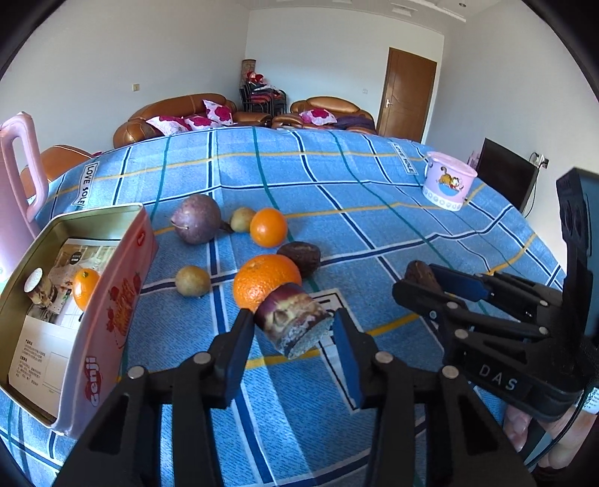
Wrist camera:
Q: Tell me the distance from the viewpoint to pixel x=382, y=98. Use cm.
A: 308 centimetres.
Q: Say which is nearer to the lens: pixel x=286, y=340 or pixel x=142, y=155.
A: Pixel x=286, y=340.
Q: Who is nearer to the camera, pixel x=385, y=375 or pixel x=302, y=92?
A: Pixel x=385, y=375.
